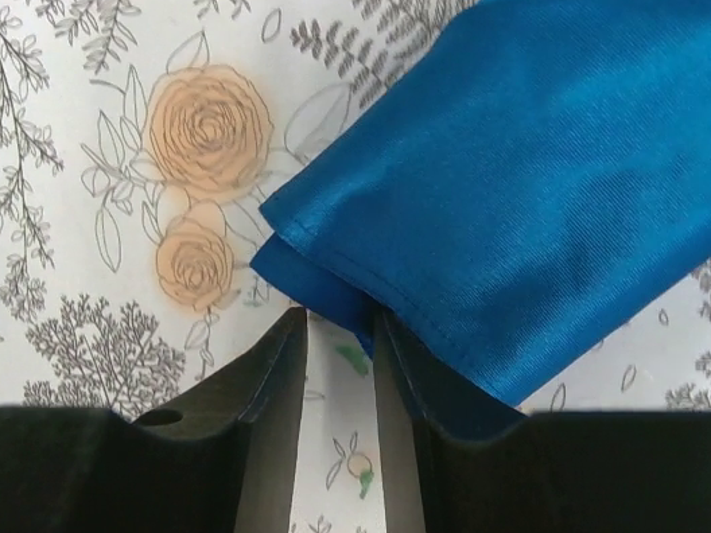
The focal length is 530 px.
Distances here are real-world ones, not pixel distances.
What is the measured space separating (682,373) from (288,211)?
116 mm

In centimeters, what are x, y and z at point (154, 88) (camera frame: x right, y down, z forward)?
(-6.0, -5.4, 15.5)

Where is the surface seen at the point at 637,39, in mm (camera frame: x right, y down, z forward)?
(63, -51, 118)

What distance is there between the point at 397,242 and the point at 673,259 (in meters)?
0.067

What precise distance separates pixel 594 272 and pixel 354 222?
0.060 metres

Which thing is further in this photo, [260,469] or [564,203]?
[564,203]

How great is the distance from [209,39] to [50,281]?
9.6 cm

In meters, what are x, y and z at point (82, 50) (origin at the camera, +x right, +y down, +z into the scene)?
(-0.083, -0.066, 0.157)

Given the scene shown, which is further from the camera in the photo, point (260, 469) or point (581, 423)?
point (260, 469)

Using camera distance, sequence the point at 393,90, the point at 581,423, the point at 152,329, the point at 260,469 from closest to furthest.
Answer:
the point at 581,423 < the point at 260,469 < the point at 393,90 < the point at 152,329

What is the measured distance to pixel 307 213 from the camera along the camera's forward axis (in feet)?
0.430

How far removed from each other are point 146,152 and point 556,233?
12.0 centimetres

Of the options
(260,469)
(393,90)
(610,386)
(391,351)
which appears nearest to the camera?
(260,469)

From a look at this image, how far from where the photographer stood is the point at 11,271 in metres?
0.176

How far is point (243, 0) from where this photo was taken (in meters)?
0.146

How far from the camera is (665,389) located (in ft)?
0.488

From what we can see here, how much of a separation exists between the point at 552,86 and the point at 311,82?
0.211 ft

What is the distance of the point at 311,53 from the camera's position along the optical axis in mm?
146

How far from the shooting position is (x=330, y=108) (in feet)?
0.487

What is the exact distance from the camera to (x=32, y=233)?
172 mm

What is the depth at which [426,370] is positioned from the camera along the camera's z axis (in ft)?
0.320

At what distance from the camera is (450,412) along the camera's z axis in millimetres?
78

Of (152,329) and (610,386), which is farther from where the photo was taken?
(152,329)
